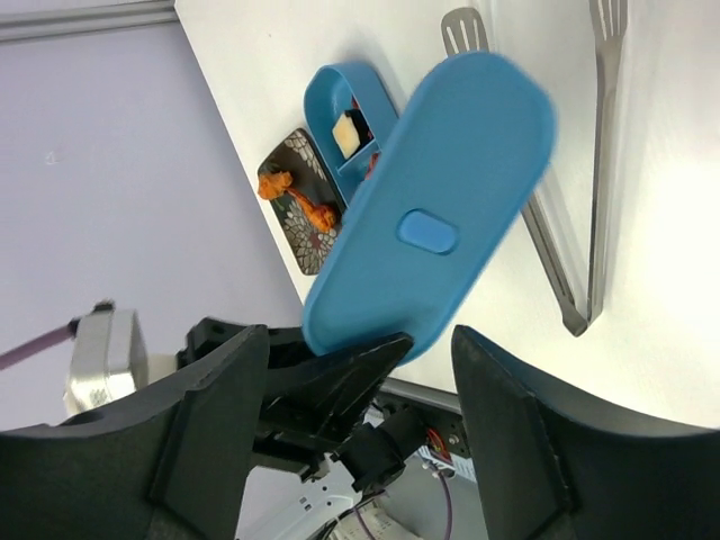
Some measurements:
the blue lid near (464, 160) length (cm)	17.0
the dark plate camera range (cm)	61.9
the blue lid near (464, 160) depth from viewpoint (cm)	22.7
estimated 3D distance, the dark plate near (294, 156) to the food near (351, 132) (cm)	17.2
